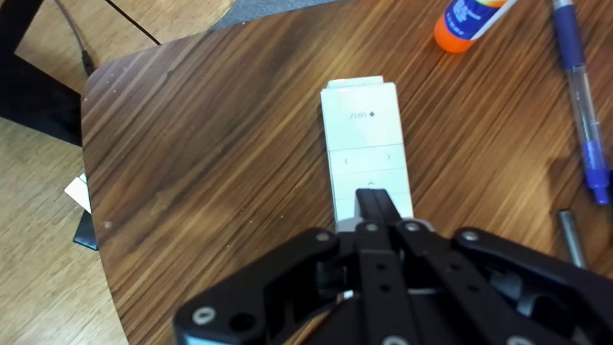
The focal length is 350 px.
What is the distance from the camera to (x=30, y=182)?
1134 mm

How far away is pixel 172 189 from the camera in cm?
20.8

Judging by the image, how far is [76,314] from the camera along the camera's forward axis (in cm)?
108.4

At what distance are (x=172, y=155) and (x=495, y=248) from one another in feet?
0.57

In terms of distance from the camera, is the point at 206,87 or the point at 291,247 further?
the point at 206,87

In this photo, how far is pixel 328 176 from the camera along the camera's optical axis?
0.693 feet

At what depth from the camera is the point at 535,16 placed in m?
0.23

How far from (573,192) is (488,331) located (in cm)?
19.0

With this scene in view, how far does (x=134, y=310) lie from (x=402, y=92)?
20.3cm

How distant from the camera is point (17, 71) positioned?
633 millimetres

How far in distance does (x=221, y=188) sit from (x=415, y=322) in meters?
0.15

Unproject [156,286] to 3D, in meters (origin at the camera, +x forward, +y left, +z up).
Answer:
(0.201, 0.087, -0.064)

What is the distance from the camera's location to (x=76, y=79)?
118.4 cm

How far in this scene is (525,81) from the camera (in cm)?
22.2

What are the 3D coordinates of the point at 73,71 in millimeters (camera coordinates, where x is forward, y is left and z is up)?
(1187, 793, 349)

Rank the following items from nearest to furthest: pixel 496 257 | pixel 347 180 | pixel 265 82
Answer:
pixel 496 257
pixel 347 180
pixel 265 82

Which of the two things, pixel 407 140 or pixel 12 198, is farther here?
pixel 12 198

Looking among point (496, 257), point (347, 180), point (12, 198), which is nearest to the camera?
point (496, 257)

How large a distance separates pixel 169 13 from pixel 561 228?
4.413ft

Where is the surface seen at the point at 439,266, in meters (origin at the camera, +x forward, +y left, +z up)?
(0.097, -0.036, -0.025)

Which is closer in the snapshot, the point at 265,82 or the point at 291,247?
the point at 291,247

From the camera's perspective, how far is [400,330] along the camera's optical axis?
7.2 cm

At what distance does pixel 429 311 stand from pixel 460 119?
159mm
